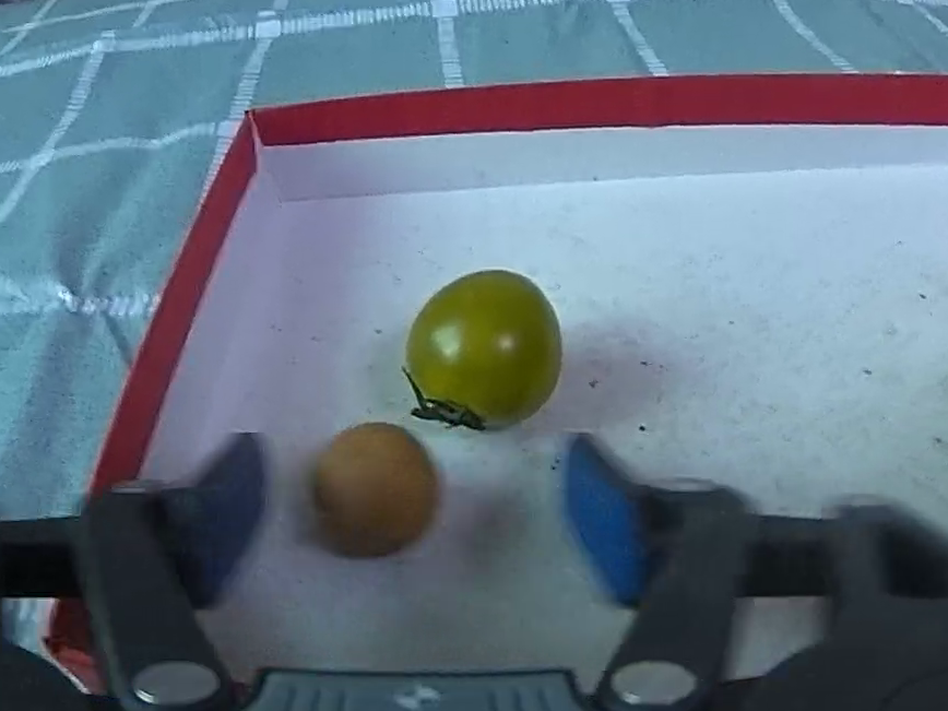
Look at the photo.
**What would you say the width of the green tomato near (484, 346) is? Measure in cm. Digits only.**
3

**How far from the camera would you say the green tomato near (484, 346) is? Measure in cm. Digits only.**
17

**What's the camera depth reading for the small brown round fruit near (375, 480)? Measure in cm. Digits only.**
15

